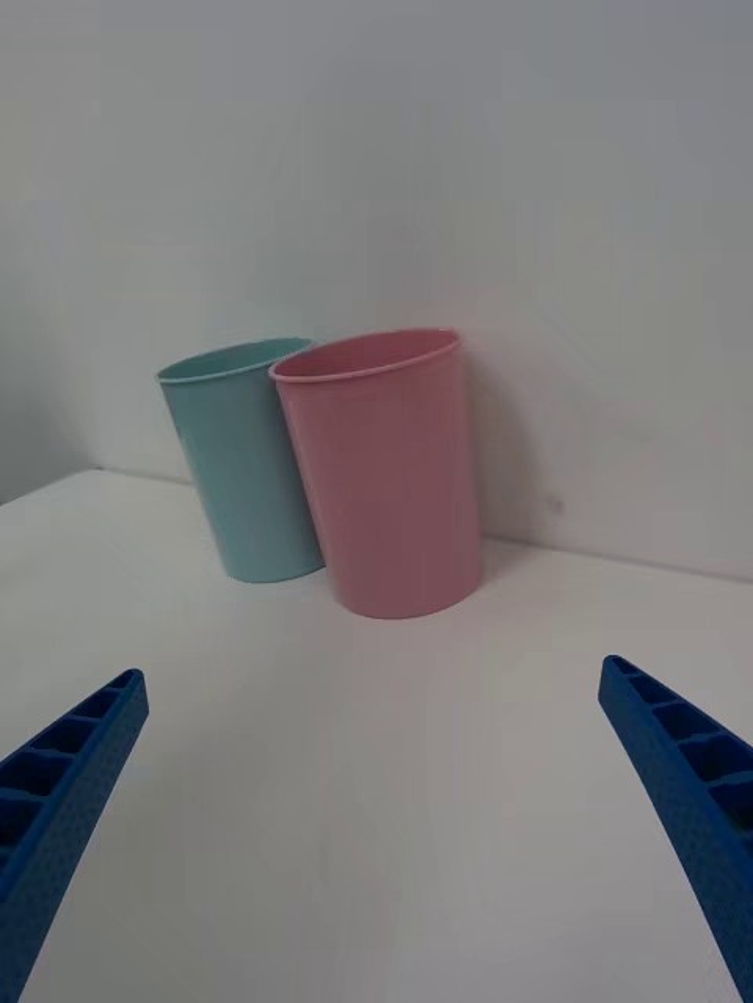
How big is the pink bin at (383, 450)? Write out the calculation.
Actual span ≈ 26.8 cm
Edge pixels: (360, 338), (422, 613)
Apparent span = √((422 − 360)² + (613 − 338)²) = 282 px
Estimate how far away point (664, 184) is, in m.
0.418
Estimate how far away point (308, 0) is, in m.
0.509
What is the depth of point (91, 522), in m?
0.876
